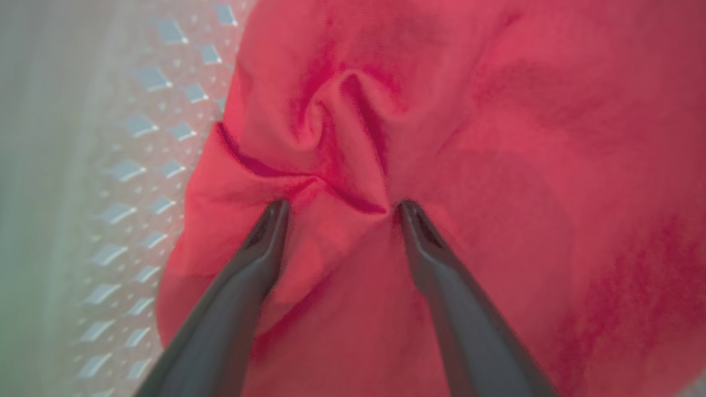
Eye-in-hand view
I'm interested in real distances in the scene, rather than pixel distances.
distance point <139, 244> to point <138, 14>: 7.1 cm
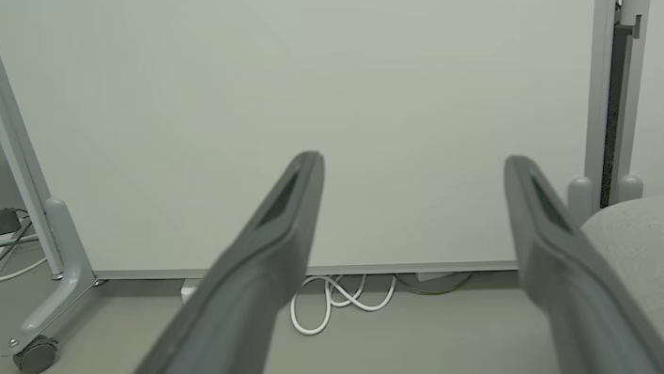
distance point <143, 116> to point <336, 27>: 37.2 cm
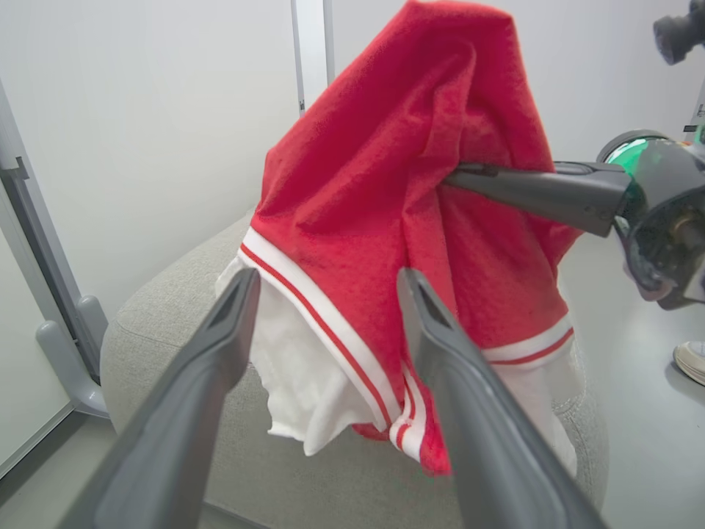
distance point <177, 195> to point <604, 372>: 101.9 cm
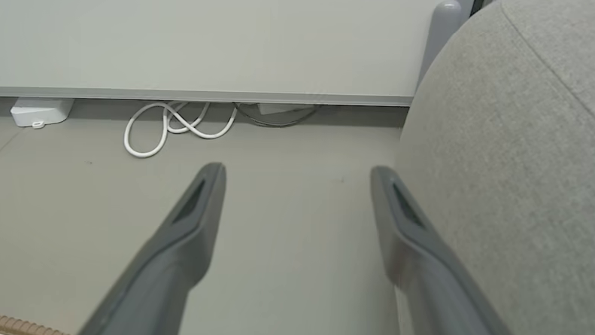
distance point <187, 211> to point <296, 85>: 55.4 cm
